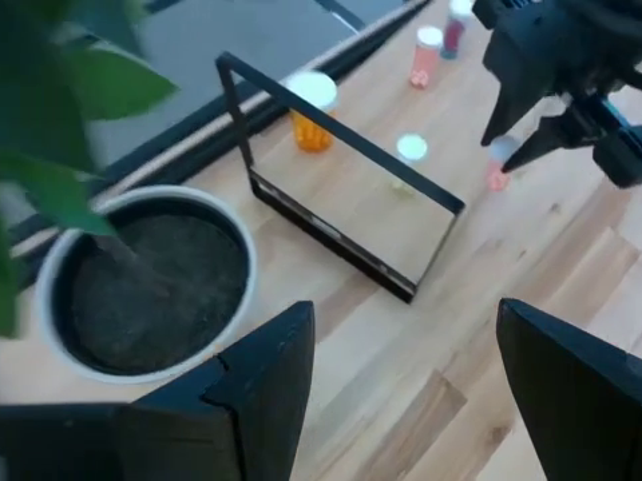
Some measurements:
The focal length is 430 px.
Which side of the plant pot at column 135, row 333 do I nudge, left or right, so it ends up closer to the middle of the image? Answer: left
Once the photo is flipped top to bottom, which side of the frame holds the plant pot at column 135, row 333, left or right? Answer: left
